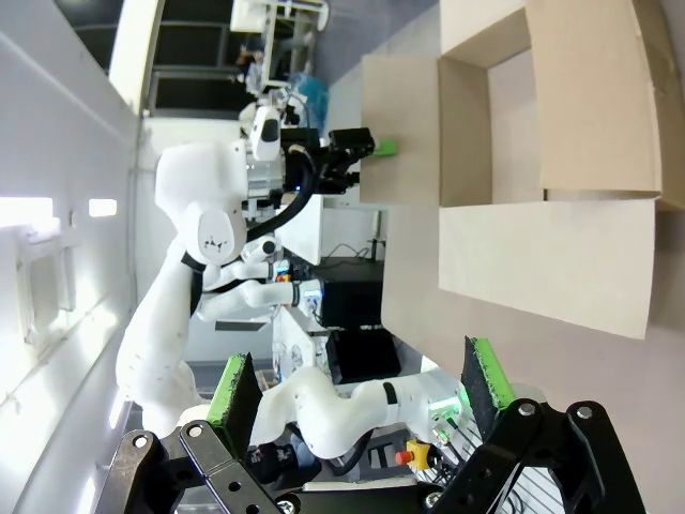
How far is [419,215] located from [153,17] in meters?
6.30

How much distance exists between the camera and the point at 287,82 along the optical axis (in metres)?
4.42

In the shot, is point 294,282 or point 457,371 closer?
point 457,371

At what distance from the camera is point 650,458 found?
12.07 inches

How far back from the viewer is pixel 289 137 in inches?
20.92

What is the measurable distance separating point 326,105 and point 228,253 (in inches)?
155.56

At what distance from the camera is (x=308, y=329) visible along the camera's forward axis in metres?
2.29

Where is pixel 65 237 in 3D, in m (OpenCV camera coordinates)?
(-2.334, -0.236, 2.699)

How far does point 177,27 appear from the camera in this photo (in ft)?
17.34

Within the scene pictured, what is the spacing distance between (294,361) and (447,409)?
144.8 cm

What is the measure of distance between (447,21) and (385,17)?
2735 mm

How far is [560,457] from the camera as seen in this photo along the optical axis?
87 millimetres

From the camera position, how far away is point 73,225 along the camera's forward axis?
2.89 m

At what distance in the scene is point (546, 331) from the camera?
49.5 cm

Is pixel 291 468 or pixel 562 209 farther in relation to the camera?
pixel 291 468

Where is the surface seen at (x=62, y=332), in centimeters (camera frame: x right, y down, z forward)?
(-225.5, 53.9, 253.4)

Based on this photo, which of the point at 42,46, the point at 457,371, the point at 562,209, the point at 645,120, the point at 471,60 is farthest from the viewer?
the point at 42,46

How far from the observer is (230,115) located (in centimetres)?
587.5

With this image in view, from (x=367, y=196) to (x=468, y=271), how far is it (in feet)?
0.63

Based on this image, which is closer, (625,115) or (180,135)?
(625,115)

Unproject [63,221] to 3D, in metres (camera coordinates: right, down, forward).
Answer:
(-2.334, -0.368, 2.659)

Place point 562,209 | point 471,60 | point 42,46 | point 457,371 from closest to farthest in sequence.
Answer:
point 562,209
point 471,60
point 457,371
point 42,46

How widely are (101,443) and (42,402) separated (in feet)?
4.99
